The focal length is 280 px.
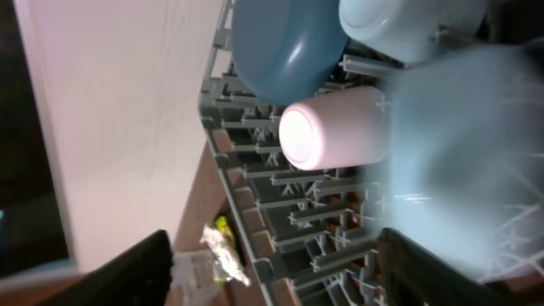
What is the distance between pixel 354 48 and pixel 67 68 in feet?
1.69

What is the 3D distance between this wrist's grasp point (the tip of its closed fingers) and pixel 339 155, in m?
0.14

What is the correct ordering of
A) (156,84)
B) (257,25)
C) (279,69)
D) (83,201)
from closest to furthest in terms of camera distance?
(279,69) → (257,25) → (156,84) → (83,201)

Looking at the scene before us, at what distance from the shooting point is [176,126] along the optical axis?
70.1cm

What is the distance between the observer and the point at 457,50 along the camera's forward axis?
0.627 feet

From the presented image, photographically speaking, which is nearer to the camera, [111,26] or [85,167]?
[111,26]

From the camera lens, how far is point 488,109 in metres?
0.16

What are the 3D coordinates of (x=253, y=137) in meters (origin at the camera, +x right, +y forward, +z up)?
(-0.030, 0.521, 0.028)

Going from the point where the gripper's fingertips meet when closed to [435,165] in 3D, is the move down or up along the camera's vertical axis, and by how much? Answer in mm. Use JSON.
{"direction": "up", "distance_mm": 26}

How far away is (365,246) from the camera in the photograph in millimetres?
305

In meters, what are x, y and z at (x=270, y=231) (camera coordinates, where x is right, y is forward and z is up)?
(0.002, 0.396, -0.114)

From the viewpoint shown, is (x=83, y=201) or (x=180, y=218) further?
(x=180, y=218)

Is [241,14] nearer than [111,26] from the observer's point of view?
Yes

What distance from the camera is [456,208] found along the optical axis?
0.18m

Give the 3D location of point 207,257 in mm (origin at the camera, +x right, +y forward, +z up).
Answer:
(-171, 764, -292)

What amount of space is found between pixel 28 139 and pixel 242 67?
0.58 m

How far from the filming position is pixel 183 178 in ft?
2.87

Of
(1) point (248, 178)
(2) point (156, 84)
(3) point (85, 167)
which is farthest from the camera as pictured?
(3) point (85, 167)

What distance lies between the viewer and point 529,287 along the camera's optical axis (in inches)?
8.01

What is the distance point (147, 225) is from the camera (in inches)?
39.81

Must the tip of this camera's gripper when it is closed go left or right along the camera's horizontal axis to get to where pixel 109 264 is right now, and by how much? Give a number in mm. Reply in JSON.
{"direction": "left", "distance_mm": 42}

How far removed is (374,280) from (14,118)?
2.407 feet

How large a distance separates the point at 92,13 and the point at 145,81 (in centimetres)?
15.3

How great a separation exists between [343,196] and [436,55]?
190 mm

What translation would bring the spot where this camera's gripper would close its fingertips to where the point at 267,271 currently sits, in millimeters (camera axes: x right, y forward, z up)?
(-3, 264, -121)

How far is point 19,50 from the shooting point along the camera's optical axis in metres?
0.48

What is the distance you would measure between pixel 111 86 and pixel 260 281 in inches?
18.93
